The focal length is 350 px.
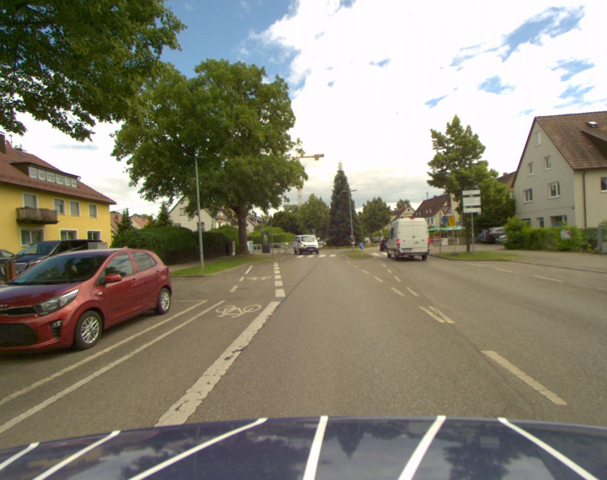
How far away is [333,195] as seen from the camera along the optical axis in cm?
5025

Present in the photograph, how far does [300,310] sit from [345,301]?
4.80ft

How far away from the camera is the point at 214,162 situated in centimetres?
2356

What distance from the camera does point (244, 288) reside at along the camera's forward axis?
12.3 m

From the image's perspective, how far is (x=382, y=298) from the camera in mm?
9220

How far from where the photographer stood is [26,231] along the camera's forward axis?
29.3 m

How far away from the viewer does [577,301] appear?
7.56 metres

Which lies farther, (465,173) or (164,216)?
(164,216)

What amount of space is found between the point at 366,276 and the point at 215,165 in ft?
45.5

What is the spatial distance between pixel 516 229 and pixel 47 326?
91.6ft

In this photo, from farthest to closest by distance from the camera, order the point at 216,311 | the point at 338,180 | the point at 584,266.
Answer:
1. the point at 338,180
2. the point at 584,266
3. the point at 216,311

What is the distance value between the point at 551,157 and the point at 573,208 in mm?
6014

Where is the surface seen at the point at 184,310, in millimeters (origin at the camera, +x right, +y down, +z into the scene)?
(-2931, 1768, 8882)

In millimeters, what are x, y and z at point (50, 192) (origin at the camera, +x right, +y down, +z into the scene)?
(-22103, -4129, 32154)

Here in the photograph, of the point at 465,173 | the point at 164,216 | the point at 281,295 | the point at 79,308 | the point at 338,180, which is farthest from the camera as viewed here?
the point at 338,180

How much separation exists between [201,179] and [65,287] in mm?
18299

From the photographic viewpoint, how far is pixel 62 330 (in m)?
4.98

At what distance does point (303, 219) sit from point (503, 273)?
63.2 metres

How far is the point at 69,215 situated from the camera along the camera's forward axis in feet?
113

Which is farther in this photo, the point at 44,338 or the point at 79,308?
the point at 79,308

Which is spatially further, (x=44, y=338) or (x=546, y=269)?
(x=546, y=269)

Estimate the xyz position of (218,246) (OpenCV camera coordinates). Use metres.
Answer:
(-7.34, 0.58, 31.20)

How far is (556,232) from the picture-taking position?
20812 millimetres
